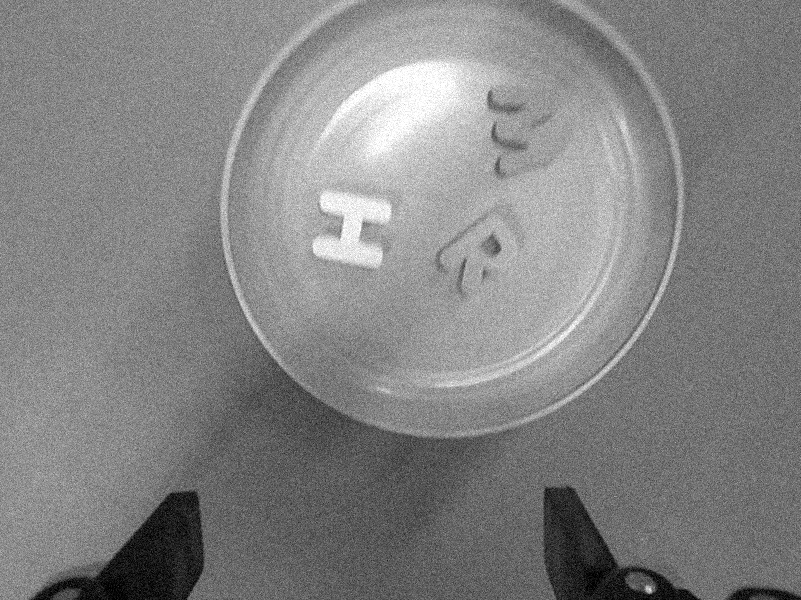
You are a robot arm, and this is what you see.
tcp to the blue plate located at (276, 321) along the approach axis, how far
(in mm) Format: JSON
{"value_mm": 99}
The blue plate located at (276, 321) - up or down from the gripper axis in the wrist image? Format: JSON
{"value": "up"}
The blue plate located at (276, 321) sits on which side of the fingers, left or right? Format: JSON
{"value": "left"}
